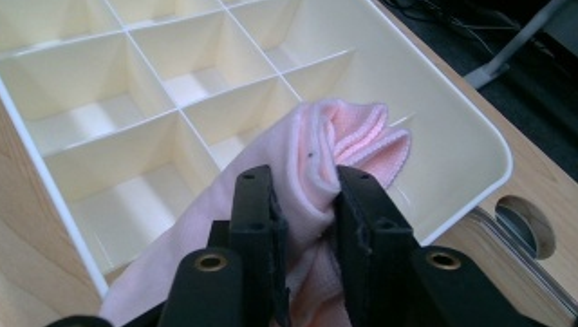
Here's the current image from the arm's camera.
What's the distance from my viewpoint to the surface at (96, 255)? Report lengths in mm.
186 mm
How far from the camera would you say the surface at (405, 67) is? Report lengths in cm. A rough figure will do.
24 cm
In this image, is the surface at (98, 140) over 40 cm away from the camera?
no
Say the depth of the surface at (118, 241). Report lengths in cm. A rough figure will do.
19 cm
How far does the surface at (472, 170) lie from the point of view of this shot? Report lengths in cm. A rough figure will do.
22 cm
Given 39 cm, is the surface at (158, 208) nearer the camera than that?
yes
